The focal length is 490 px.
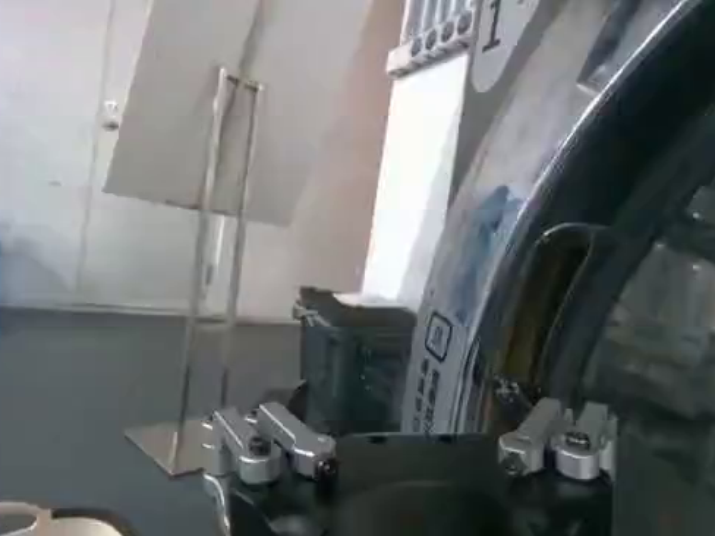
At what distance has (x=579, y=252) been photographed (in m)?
0.24

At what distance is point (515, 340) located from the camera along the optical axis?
254 millimetres

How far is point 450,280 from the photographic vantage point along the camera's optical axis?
0.28 m

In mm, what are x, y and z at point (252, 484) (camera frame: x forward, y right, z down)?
(134, -29, 60)

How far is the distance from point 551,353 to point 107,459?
1377 mm

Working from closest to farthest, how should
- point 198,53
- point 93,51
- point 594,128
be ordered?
point 594,128 → point 198,53 → point 93,51

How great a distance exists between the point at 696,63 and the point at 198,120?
4.024 feet

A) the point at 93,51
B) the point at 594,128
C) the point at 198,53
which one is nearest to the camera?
the point at 594,128

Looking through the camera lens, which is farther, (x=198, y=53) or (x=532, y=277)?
(x=198, y=53)

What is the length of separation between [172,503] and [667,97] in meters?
1.27

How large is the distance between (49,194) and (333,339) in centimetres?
224.1

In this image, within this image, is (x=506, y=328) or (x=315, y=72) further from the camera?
(x=315, y=72)

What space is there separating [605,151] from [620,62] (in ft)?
0.12

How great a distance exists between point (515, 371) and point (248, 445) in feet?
0.54

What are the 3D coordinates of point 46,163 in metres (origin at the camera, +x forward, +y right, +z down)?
(2.830, -1.760, -0.591)

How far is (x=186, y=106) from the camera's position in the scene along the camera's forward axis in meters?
1.23

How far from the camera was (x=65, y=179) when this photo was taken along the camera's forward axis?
2.88m

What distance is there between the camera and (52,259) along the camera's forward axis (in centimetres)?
290.9

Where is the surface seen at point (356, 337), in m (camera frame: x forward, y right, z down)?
(1.510, -0.001, 0.216)

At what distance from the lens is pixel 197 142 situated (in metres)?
1.27

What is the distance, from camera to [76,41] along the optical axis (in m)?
2.80

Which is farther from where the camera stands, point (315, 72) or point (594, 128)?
point (315, 72)

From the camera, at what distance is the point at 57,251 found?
114.90 inches
